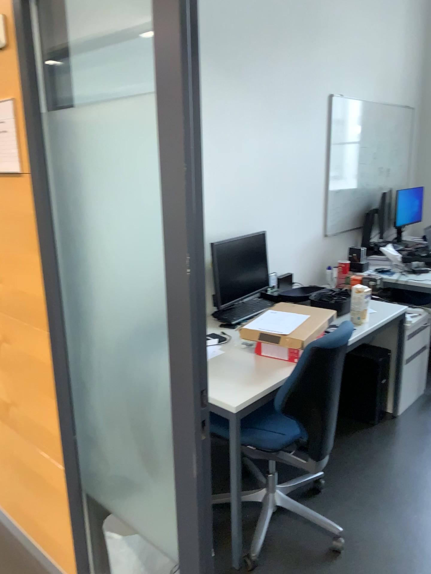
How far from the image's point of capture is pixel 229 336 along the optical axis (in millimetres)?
2242

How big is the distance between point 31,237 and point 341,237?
9.28 ft

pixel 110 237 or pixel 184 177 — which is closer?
pixel 184 177

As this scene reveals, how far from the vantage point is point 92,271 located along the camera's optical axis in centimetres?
127

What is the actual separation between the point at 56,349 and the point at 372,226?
319 cm

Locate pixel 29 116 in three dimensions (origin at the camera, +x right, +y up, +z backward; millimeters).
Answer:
(-520, 461, -1337)

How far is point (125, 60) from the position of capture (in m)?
2.11

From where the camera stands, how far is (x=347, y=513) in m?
2.19

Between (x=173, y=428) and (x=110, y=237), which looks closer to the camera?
(x=173, y=428)

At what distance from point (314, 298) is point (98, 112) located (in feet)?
6.15

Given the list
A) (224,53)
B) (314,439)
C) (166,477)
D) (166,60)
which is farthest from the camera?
(224,53)

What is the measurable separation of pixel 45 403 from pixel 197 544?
2.62 feet

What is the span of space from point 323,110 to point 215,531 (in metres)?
2.80

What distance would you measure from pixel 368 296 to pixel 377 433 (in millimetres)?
900

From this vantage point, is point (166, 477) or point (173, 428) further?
point (166, 477)

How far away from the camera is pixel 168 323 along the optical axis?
106 cm

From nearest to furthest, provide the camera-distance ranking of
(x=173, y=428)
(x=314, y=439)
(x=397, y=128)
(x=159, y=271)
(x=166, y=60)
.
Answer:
(x=166, y=60) < (x=159, y=271) < (x=173, y=428) < (x=314, y=439) < (x=397, y=128)

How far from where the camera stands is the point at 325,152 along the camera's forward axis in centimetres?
350

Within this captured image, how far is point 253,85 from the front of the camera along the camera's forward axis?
281cm

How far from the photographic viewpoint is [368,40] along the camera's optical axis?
3.67 metres

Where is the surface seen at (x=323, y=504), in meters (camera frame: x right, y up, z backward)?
(0.51, -1.06, -2.25)

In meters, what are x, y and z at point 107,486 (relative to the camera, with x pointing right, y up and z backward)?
(-0.34, -0.65, -1.50)

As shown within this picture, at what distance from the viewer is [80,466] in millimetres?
1643
